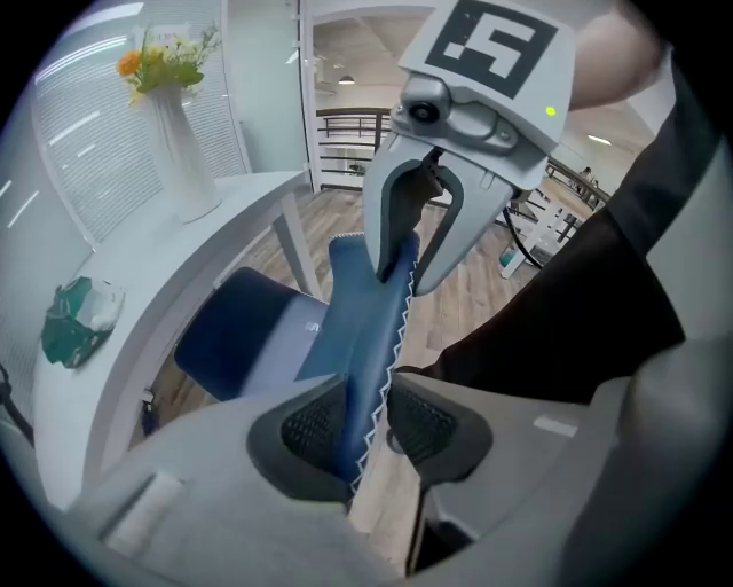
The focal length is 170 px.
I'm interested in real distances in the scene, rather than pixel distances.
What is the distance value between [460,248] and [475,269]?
4.535 feet

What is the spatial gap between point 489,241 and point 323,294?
1.64 meters

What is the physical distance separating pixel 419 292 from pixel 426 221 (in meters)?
1.74

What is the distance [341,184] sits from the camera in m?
1.97

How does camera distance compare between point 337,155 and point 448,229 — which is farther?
point 337,155

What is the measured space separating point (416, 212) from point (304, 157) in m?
2.28

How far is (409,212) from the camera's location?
0.14 m

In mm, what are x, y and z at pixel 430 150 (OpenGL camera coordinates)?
(42, 91, -89)

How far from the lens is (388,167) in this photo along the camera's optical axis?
0.344 feet

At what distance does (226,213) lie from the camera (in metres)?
0.22

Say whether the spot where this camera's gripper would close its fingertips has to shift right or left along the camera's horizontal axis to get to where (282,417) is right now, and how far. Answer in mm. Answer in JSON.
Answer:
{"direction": "left", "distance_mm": 37}

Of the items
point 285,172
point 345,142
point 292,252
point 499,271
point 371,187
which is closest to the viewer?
point 371,187

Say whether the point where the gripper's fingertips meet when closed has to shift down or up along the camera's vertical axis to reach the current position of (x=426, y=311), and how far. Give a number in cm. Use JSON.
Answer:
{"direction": "down", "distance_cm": 6.7}

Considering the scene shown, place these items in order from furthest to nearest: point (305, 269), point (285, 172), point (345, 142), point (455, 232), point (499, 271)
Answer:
point (345, 142)
point (499, 271)
point (305, 269)
point (285, 172)
point (455, 232)

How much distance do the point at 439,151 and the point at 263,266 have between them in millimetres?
1363

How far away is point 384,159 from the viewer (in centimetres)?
10.5

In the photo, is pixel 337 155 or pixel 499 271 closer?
pixel 499 271

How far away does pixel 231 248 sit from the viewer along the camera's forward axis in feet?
0.79

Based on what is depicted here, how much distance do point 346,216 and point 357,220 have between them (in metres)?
0.15

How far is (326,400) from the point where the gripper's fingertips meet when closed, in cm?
4.3

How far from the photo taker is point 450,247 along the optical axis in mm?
102

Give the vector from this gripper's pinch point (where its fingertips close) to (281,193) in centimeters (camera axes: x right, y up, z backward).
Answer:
(-17.2, 24.8, -18.5)

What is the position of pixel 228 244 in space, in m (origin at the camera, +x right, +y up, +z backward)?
(-0.218, 0.074, -0.229)

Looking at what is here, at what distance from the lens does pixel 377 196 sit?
11.6cm

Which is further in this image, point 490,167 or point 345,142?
point 345,142

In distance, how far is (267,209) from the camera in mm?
283

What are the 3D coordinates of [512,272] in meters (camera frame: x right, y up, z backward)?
(1.156, 0.148, -1.097)
